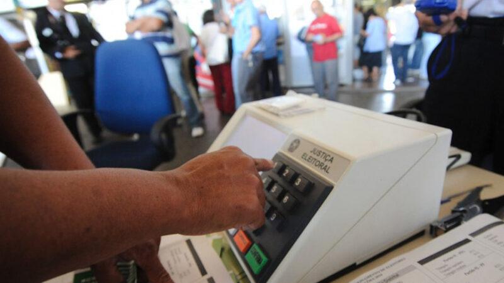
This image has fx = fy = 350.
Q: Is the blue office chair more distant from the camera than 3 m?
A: no
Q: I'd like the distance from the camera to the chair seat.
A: 1.992 m
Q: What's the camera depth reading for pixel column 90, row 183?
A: 0.684 m
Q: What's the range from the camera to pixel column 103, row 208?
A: 0.675 m
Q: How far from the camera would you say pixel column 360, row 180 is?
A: 0.847 m
